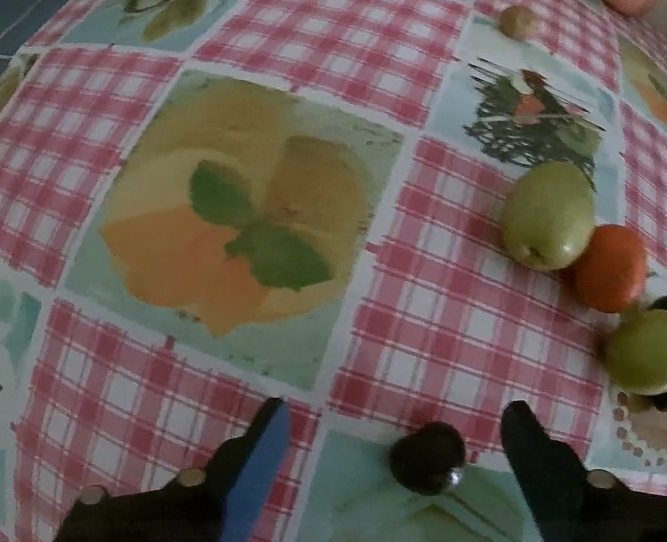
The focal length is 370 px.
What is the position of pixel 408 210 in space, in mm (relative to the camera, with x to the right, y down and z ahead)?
(30, -25, 148)

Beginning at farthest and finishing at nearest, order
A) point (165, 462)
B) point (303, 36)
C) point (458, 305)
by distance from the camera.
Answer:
point (303, 36) → point (458, 305) → point (165, 462)

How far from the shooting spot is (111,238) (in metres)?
0.135

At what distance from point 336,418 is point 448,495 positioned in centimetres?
5.5

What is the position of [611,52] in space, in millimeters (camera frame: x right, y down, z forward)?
(215, -190, 201)

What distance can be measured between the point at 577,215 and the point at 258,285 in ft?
0.407

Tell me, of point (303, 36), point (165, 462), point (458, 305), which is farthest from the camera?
point (303, 36)

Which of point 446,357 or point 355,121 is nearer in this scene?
point 446,357

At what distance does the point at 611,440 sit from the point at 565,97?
0.201 metres

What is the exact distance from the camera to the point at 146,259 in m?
0.134

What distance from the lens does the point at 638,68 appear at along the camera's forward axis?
0.204m

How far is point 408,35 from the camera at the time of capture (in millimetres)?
176

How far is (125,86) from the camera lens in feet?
0.505

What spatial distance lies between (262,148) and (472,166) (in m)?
0.094

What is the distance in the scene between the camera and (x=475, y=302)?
141mm

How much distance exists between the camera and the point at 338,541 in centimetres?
11.1

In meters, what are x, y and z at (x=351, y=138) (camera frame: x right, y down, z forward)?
(0.006, -0.058, 0.155)

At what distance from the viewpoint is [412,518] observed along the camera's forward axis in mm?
116

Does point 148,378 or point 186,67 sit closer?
point 148,378

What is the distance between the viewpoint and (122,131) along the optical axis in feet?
0.484

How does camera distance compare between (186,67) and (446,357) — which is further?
(186,67)

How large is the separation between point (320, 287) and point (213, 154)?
0.244ft

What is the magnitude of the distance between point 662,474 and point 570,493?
0.544 ft
